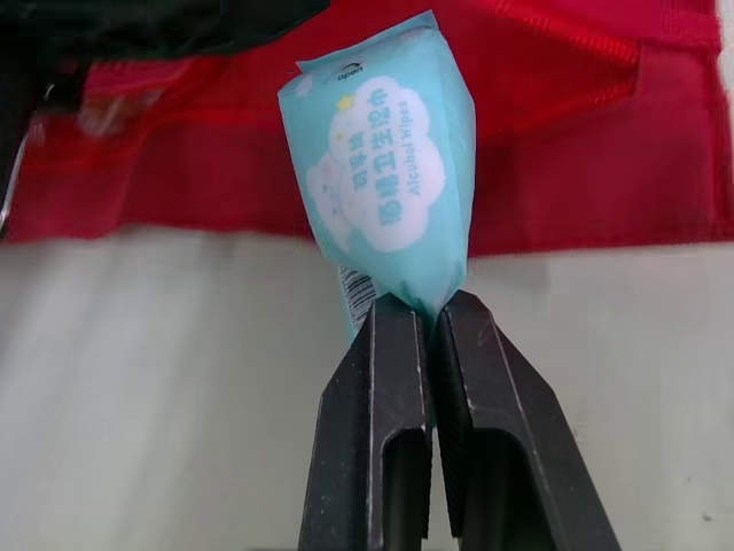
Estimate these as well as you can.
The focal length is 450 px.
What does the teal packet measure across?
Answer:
39 millimeters
